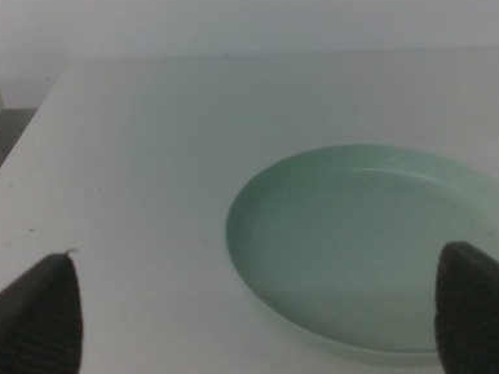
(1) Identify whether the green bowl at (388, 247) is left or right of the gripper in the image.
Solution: Right.
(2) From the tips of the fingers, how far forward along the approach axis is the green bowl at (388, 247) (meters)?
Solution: 0.220 meters.
